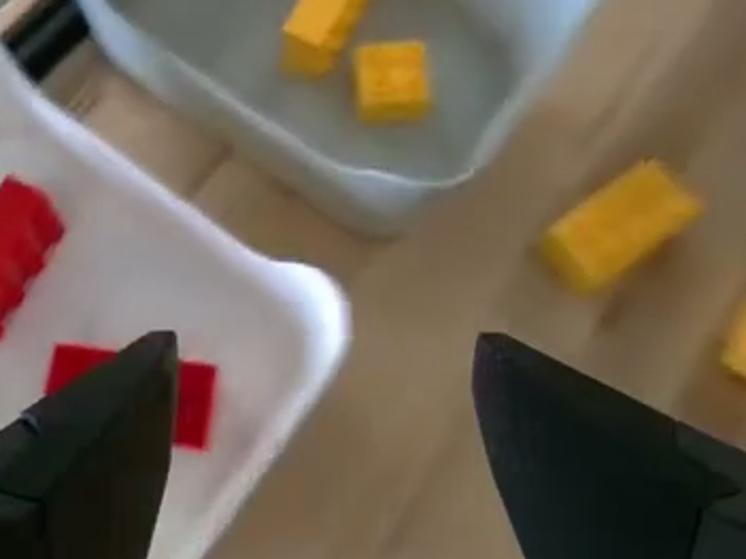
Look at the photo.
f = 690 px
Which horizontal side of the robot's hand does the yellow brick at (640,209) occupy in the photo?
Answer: right
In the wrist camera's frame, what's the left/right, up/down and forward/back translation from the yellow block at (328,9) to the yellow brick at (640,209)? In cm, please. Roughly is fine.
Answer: 14 centimeters right, 9 centimeters down and 1 centimeter back
